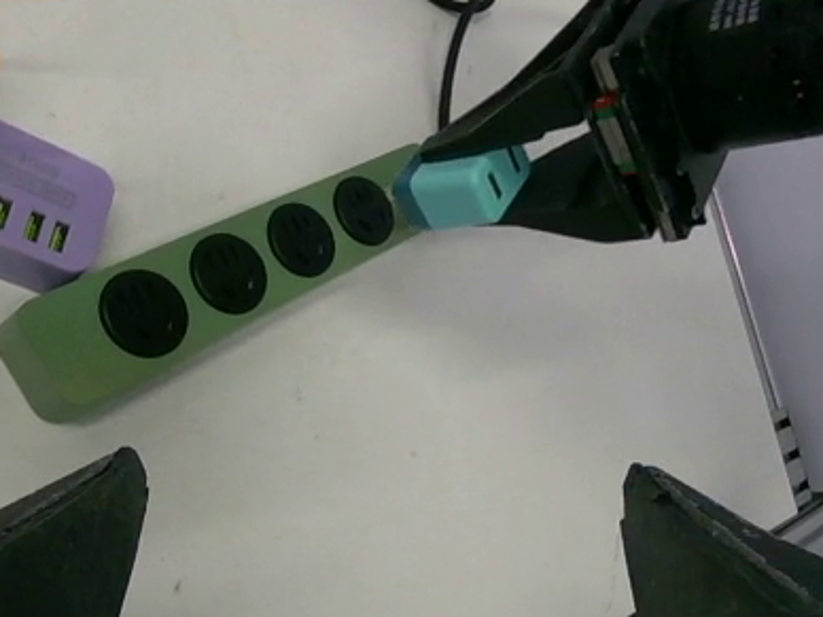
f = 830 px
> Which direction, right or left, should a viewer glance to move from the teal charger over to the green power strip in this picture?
left
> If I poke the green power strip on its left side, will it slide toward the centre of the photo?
yes
